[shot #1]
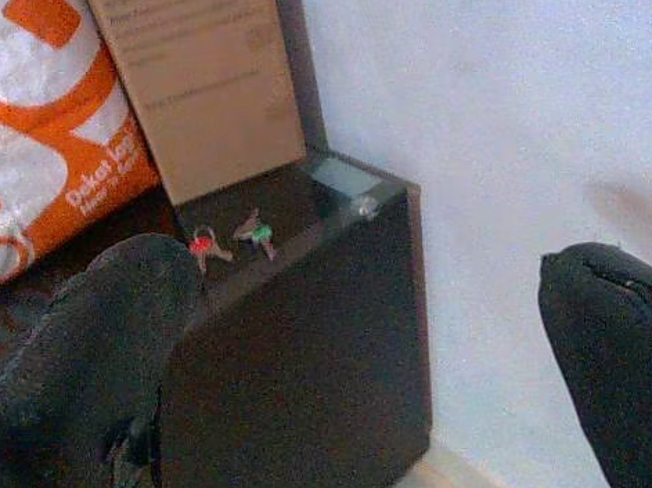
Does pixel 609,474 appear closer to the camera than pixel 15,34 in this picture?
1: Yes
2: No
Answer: 1: Yes
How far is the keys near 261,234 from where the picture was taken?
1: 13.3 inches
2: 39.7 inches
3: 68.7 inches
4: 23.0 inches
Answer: 4: 23.0 inches
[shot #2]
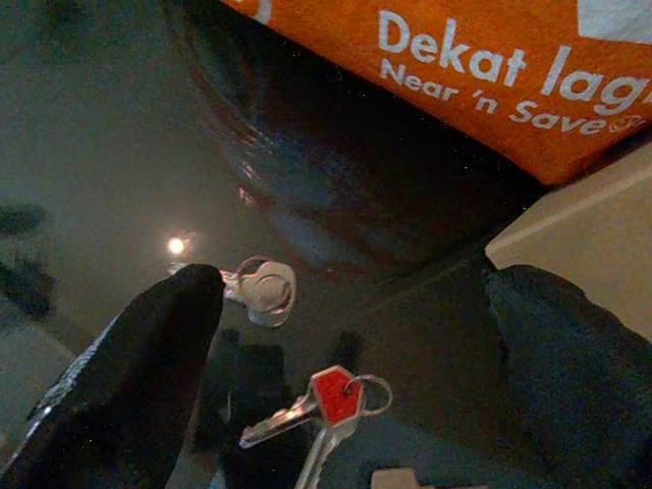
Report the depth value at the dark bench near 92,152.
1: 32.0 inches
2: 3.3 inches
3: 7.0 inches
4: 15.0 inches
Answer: 3: 7.0 inches
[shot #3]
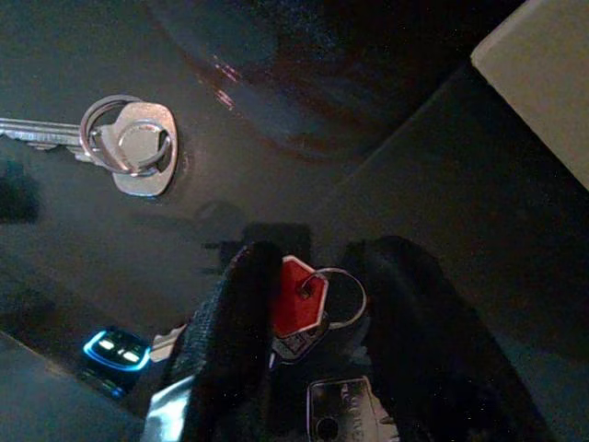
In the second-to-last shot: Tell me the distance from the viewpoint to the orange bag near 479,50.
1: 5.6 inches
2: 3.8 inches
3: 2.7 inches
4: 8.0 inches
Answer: 1: 5.6 inches
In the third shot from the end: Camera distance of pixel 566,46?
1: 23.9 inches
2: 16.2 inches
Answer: 2: 16.2 inches
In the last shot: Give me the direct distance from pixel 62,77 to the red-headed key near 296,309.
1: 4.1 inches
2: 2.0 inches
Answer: 1: 4.1 inches
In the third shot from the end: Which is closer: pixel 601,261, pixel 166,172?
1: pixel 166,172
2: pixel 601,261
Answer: 2: pixel 601,261
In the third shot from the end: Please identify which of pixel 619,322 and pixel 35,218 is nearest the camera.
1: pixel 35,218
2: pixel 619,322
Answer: 2: pixel 619,322
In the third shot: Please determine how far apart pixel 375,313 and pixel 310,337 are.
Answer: 0.9 inches.
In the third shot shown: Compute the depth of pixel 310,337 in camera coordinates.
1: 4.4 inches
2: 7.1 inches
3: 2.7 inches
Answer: 1: 4.4 inches
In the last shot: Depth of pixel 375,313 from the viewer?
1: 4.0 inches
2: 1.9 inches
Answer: 1: 4.0 inches
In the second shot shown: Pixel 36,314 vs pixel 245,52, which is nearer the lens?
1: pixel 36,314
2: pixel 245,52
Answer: 1: pixel 36,314
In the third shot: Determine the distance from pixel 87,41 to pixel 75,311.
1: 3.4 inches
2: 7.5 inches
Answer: 1: 3.4 inches
